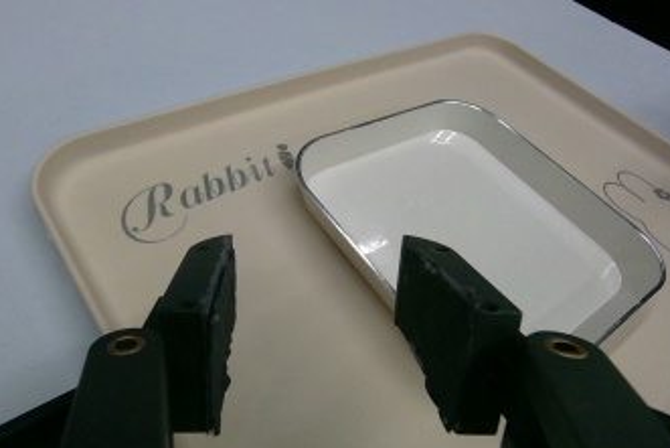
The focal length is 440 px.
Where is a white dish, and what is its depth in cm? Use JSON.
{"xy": [430, 173], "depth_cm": 25.8}
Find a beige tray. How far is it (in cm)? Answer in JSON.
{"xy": [177, 177], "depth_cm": 22.5}
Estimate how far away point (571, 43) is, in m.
0.41
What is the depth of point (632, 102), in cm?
35.7
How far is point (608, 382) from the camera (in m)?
0.06
